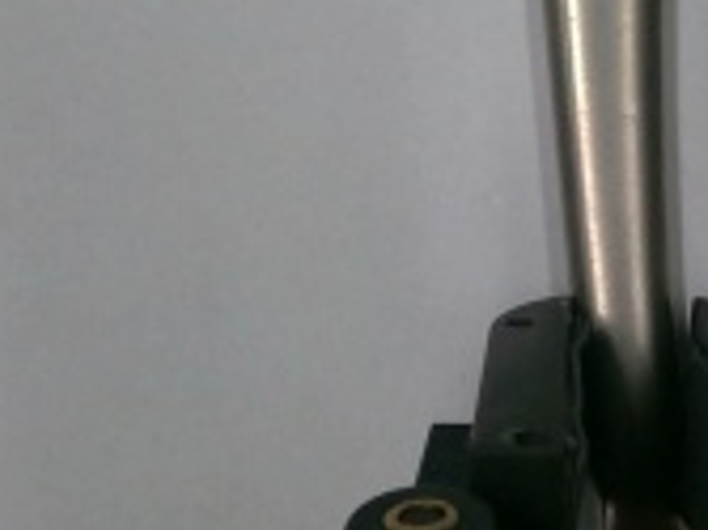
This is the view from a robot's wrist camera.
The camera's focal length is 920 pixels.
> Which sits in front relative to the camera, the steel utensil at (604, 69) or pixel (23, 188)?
steel utensil at (604, 69)
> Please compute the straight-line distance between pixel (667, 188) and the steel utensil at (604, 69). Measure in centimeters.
1.3
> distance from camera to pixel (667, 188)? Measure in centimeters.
8.9
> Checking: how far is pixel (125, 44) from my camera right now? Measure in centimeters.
12.3
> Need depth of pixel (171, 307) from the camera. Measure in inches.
4.8
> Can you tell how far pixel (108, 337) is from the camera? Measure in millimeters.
123
